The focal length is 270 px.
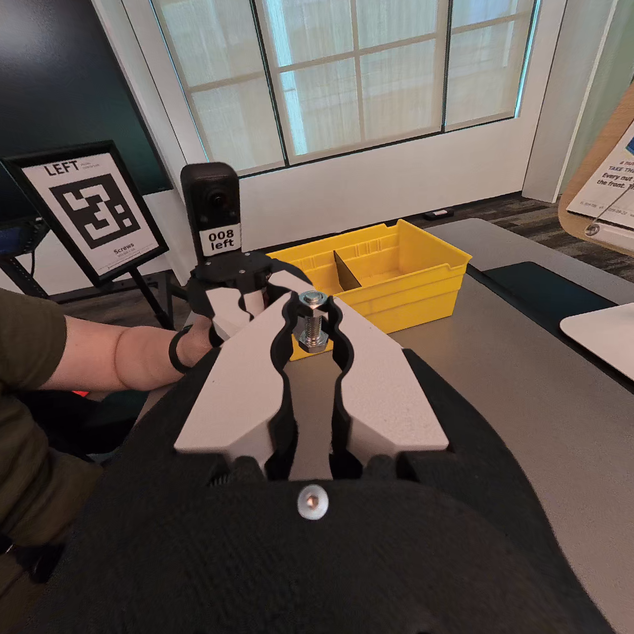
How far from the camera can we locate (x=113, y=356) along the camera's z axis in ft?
1.310

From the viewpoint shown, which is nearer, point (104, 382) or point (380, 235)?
point (104, 382)

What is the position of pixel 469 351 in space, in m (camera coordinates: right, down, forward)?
(0.205, 0.047, 0.358)

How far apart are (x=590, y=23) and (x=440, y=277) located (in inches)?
131.53

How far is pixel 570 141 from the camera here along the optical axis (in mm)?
2339

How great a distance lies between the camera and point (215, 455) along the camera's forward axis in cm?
6.2

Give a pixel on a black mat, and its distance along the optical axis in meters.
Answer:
(548,295), 0.419 meters

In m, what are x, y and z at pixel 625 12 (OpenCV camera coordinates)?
(2.293, -2.268, 1.979)

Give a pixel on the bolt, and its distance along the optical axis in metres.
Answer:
(311, 326), 0.155 metres

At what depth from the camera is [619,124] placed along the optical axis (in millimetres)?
276

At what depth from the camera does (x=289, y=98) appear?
2319 millimetres

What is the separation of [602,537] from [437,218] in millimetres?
3074

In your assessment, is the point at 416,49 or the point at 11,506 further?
the point at 416,49

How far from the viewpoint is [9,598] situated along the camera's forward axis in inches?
10.36

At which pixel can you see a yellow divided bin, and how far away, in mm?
(394, 284), 354 mm

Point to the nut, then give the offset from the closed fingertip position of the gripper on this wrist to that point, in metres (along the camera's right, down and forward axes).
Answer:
[311, 299], offset (-0.002, 0.005, -0.008)

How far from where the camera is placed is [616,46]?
207.6cm

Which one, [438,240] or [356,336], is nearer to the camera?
[356,336]

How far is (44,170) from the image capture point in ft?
1.966

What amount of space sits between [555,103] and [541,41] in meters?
0.508

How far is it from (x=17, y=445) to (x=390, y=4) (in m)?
3.287

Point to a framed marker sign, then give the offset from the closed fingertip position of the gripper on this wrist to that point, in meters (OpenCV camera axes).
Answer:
(89, 212), offset (-0.583, -0.253, 0.531)
